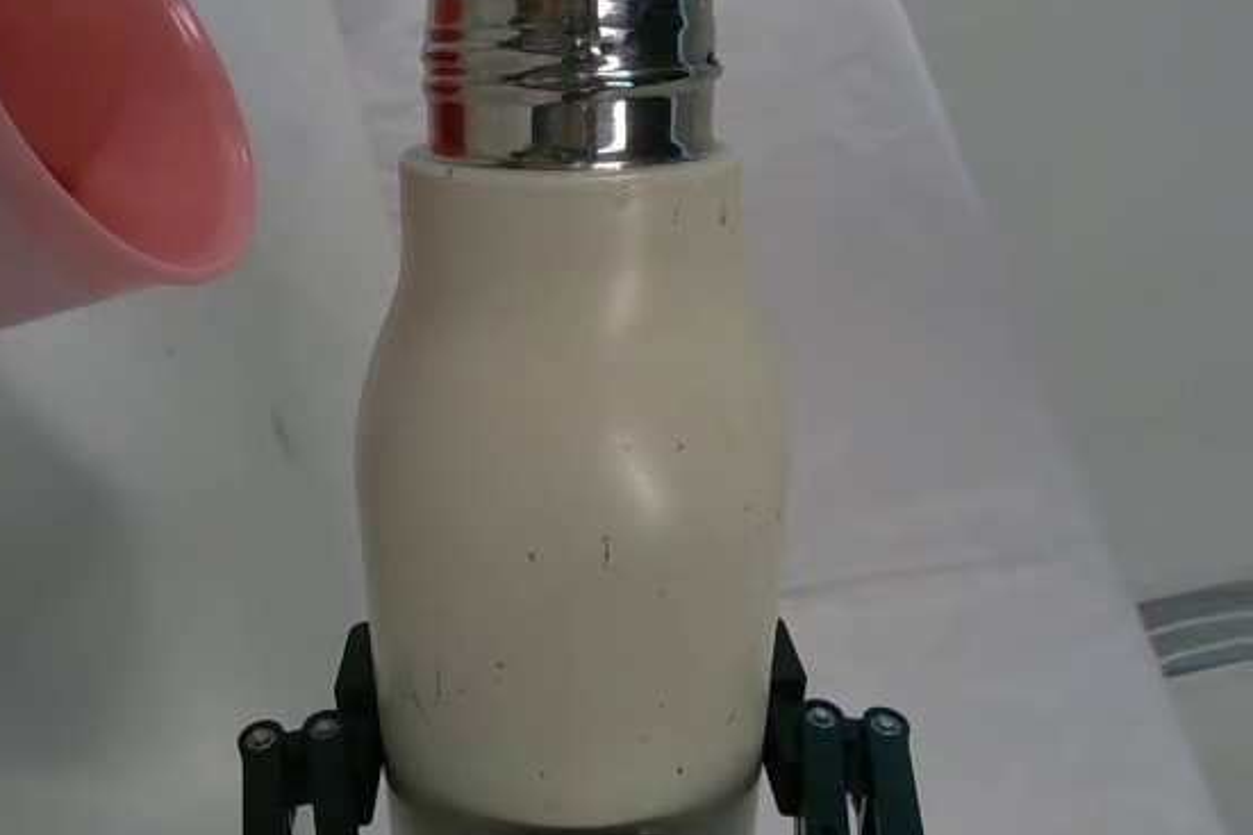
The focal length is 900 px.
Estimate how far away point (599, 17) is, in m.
0.106
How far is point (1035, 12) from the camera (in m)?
0.666
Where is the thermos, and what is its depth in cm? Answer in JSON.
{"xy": [571, 506], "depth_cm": 11.3}
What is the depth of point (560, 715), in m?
0.124
